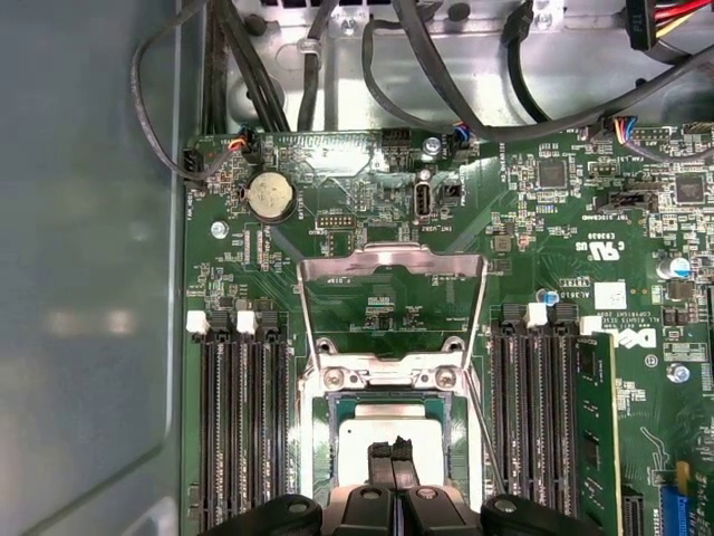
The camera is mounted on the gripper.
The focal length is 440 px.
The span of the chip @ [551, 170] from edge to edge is 0.012 m.
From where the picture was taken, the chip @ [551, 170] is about 0.191 m away.
